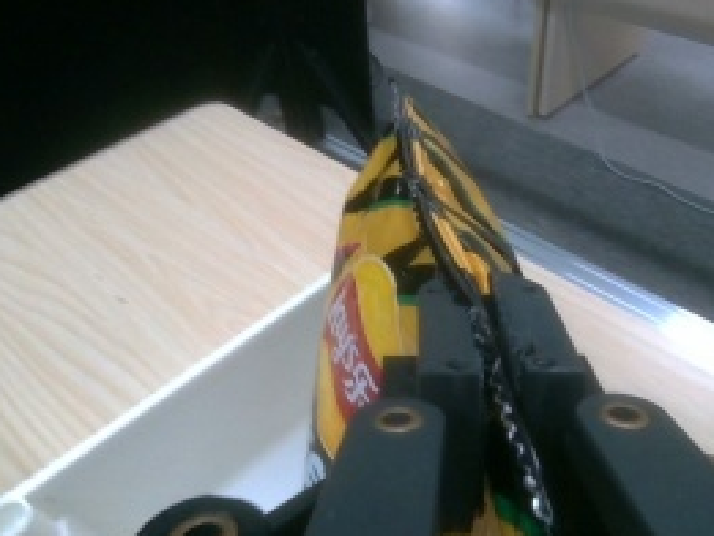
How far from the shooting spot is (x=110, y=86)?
1283 millimetres

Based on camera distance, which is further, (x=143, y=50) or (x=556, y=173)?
(x=556, y=173)

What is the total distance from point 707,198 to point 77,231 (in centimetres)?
140.6

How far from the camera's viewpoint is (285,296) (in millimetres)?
409

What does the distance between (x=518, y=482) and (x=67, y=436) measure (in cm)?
33.6

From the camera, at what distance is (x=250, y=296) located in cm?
41.3

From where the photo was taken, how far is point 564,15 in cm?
149.6

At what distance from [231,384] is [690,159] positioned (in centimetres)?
157.3

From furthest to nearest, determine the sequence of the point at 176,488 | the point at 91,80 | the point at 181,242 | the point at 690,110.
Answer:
the point at 690,110, the point at 91,80, the point at 181,242, the point at 176,488

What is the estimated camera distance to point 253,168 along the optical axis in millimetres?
523

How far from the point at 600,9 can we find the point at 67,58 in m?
1.17

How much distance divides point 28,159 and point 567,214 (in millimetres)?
1158

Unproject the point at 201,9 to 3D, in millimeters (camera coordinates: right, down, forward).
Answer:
(-331, -557, 1340)

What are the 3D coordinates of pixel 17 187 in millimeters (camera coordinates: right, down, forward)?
(-661, -157, 1251)

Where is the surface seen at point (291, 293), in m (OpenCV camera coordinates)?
(-0.043, 0.018, 0.410)

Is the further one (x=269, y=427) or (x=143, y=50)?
(x=143, y=50)

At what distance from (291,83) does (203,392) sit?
1370mm

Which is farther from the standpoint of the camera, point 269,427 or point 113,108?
point 113,108

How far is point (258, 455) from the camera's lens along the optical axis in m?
0.32

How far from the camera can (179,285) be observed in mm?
428

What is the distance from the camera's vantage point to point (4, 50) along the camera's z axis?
1.13 metres

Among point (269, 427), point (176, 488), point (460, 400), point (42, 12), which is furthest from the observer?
point (42, 12)

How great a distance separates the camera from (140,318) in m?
0.41
